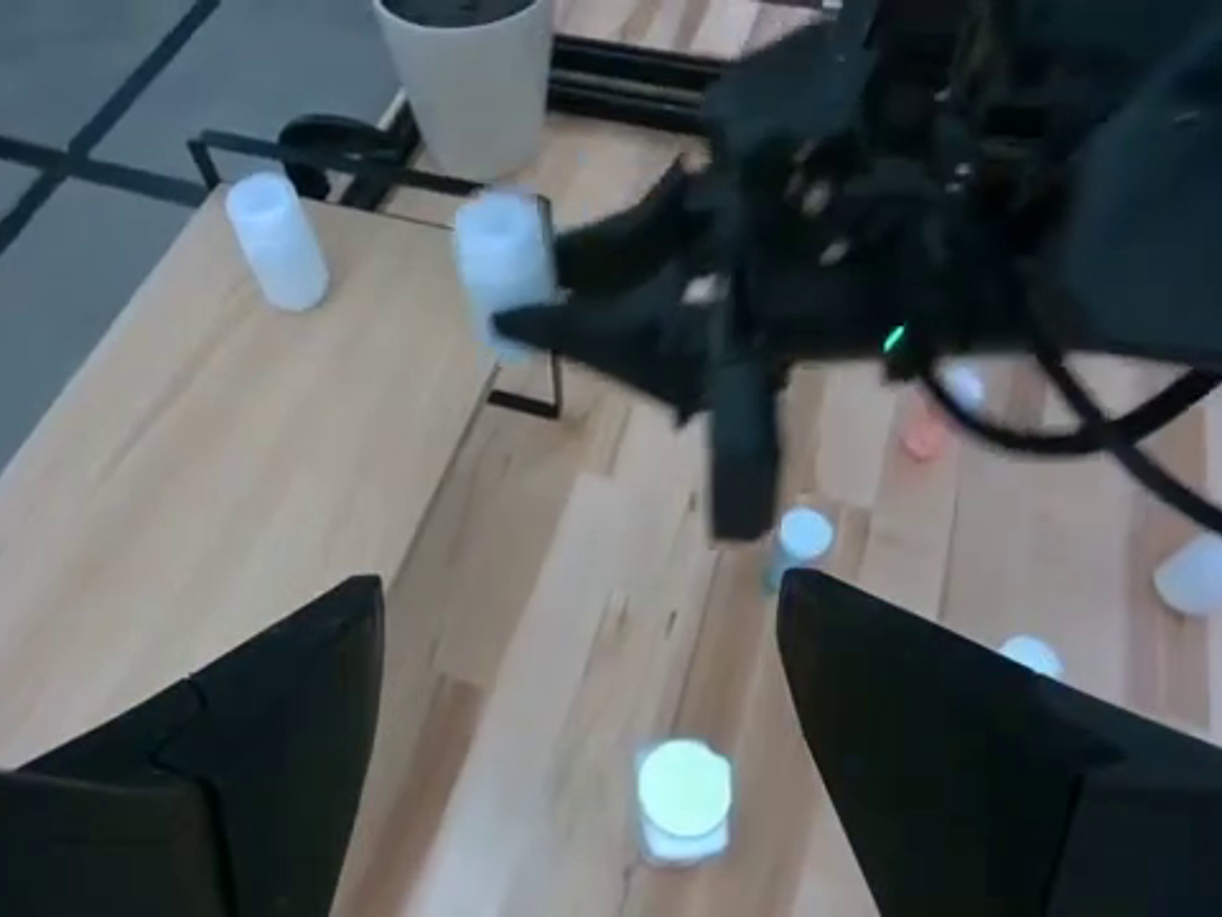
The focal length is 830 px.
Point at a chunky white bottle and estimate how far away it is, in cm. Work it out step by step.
Position in the image: (268, 215)
Opposite edges: (250, 176), (307, 310)
Size in pixels = √((307 − 250)² + (310 − 176)²) = 146 px
Actual size ≈ 6.7 cm
Distance = focal length × actual size / size in pixels = 830 × 6.7 / 146 = 38.1 cm
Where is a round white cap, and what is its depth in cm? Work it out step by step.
Position in the image: (686, 775)
Opposite edges: (683, 739), (683, 836)
Size in pixels = 836 − 739 = 97 px
Actual size ≈ 3.9 cm
Distance = focal length × actual size / size in pixels = 830 × 3.9 / 97 = 33.4 cm
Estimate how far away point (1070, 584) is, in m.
0.461
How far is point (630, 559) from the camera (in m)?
0.492
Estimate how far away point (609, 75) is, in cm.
70.1
